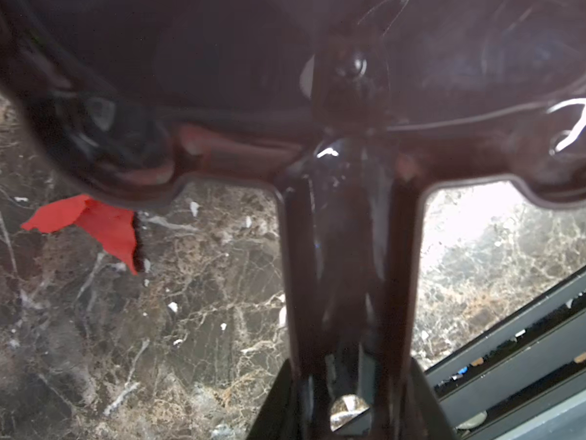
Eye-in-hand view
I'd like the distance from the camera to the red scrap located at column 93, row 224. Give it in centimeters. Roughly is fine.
Approx. 24cm
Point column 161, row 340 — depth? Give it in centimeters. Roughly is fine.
Approx. 26cm
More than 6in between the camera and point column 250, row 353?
Yes
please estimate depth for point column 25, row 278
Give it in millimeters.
Approx. 280mm
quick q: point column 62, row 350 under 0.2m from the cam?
No
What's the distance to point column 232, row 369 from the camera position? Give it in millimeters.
Approx. 247mm
